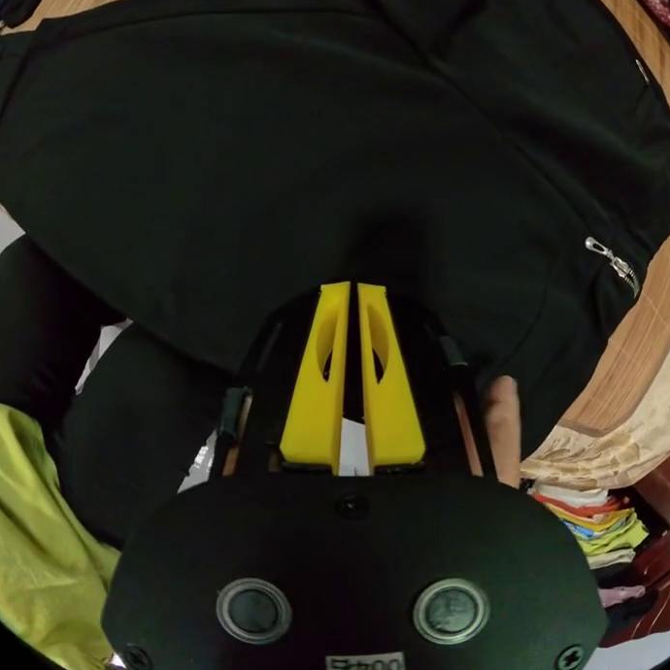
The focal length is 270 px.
Question: How much larger is the depth of the point at column 570, row 471 than that of the point at column 512, row 279? Round it. Say it as you would aloud.
Answer: Twenty centimetres

Question: How much larger is the depth of the point at column 531, row 426 than that of the point at column 219, row 260? Round it. Say it as you would aloud.
Answer: Seven centimetres

Question: What is the depth value of the point at column 150, row 98? Round it. Say it as you would aloud.
Answer: Fifteen centimetres

Question: Measure how far the point at column 168, row 285 and the point at column 219, row 260 are from each other. Round it. Say it as you would aloud.
Answer: Six centimetres

Question: Checking: how far is the point at column 233, row 218 from the point at column 150, row 98? Round it. Say it as you would aloud.
Answer: Fifteen centimetres

Question: What distance separates the point at column 168, row 285 from the camera? Round it. Say it as you would aloud.
Answer: Twenty-three centimetres

Question: How far off is the point at column 233, row 218 from whoever took this picture? Round it. Say it as you would aloud.
Answer: Twenty centimetres

Question: What's the length of the vector from the point at column 512, row 279 to the point at column 570, row 471? Round it. Say it as you would aloud.
Answer: Fifty-four centimetres

